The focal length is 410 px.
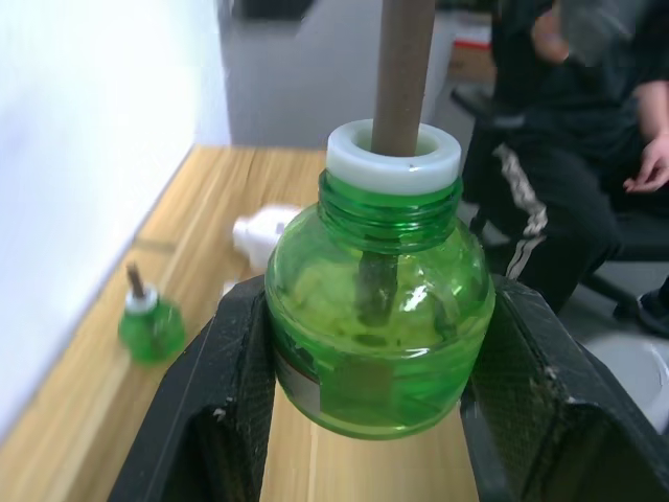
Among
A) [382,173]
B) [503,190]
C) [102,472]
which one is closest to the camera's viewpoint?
[382,173]

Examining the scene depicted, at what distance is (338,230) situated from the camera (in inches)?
2.68

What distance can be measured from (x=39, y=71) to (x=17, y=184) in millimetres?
88

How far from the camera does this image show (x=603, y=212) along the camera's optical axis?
825 mm

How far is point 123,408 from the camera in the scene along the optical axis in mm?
282

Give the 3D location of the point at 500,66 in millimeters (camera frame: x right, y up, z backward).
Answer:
(364, 397, -884)

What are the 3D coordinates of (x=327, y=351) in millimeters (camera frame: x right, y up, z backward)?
(-1, -17, -70)

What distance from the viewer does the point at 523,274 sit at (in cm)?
87.7

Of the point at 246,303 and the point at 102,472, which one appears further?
the point at 102,472

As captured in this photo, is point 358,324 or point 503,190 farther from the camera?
point 503,190

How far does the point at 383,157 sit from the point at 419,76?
0.013m

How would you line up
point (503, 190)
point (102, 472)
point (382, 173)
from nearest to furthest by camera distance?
point (382, 173)
point (102, 472)
point (503, 190)

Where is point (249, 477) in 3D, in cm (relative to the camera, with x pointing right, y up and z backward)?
(-1.3, -3.5, -6.3)

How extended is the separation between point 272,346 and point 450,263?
3.7cm

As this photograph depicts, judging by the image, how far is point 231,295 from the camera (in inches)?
3.09

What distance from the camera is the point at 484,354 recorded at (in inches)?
3.16

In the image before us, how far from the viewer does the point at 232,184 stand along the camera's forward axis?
513 millimetres

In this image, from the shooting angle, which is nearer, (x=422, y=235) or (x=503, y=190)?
(x=422, y=235)

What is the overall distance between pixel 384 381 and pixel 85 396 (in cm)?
30.1

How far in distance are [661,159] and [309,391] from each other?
1091mm

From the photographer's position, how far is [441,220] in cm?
6.6

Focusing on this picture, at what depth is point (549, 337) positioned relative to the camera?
6.6cm
